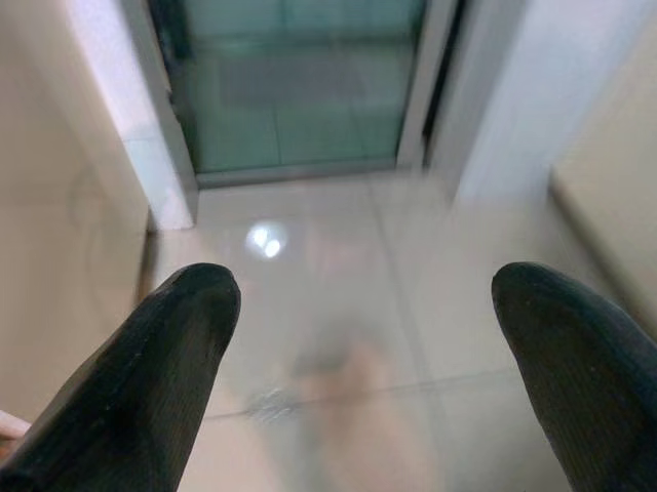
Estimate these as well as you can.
**Question:** depth from camera for point (566, 78)
**Answer:** 879 millimeters

**Question:** At what distance from the camera does point (99, 82) appear?
**Answer:** 695 millimeters

**Question:** checking depth order, point (516, 181) or point (447, 443) nearer the camera?
**Answer:** point (447, 443)

